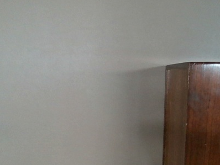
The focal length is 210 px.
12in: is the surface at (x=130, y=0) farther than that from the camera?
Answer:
yes
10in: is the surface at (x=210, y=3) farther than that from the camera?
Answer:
yes
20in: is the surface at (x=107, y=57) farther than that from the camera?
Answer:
yes
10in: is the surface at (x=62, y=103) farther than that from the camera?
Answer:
yes
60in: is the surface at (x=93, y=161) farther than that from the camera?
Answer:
no
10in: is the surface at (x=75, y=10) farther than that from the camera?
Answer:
yes
